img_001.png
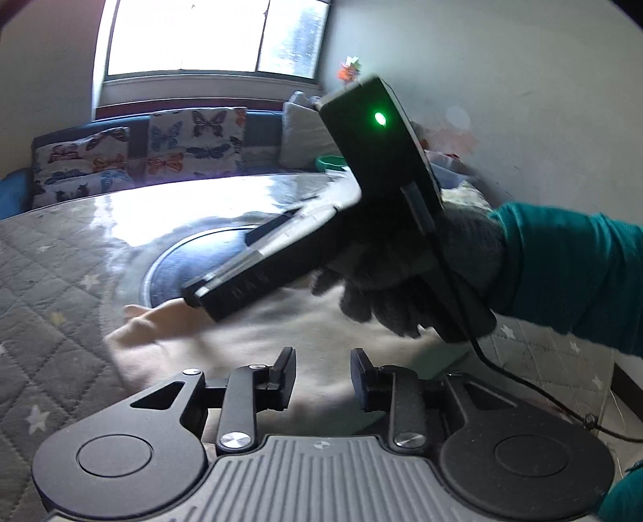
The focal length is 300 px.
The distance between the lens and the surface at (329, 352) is 203 mm.
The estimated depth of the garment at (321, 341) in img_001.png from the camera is 212 mm.
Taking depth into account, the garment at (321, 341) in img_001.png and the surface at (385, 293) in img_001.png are 63 mm apart.
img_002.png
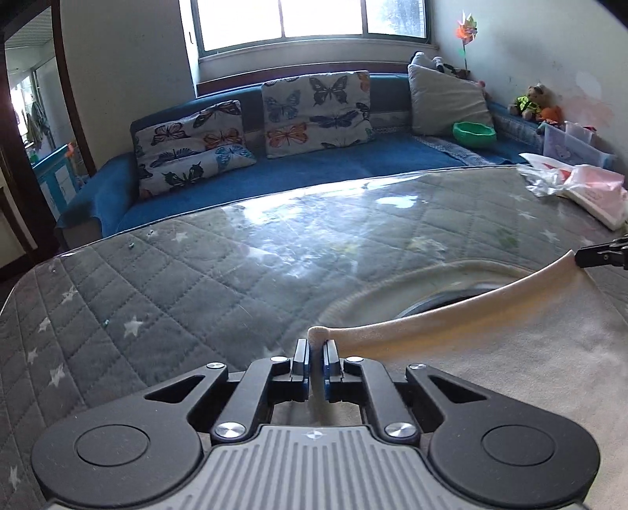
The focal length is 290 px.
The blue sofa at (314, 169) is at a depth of 1218 mm.
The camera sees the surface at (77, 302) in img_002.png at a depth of 253 mm.
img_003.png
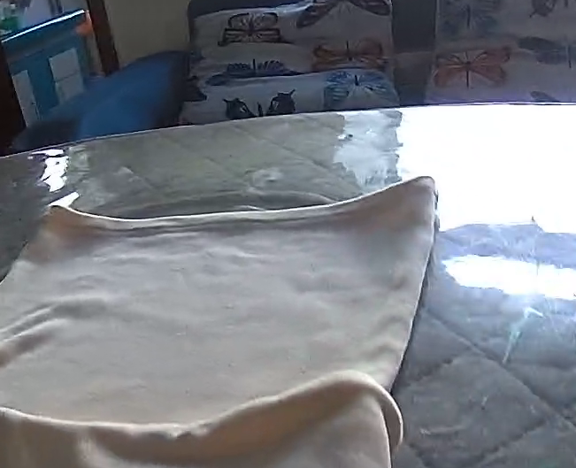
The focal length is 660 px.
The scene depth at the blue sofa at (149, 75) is 1833 mm.
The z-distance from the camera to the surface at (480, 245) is 345 mm.
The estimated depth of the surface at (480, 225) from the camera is 367 mm.
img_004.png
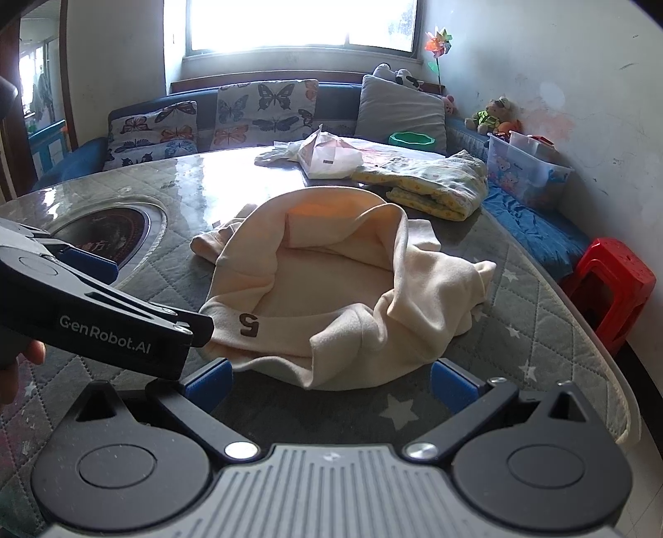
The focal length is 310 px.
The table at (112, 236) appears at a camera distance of 336 mm.
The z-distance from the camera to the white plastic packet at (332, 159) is 440 mm.
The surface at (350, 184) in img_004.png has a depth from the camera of 458 mm.
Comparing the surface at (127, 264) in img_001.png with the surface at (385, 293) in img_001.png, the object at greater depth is the surface at (127, 264) in img_001.png.
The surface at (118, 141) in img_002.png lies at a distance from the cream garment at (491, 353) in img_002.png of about 1972 mm.
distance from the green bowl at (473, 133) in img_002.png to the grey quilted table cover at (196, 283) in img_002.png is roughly 1560 mm
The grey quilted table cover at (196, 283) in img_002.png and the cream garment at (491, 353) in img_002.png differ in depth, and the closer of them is the cream garment.
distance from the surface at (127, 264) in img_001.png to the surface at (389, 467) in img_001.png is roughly 323 mm
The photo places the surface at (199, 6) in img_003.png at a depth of 2031 mm.
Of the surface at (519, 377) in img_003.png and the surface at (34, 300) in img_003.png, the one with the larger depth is the surface at (34, 300) in img_003.png.
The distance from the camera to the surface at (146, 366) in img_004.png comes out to 90 mm.
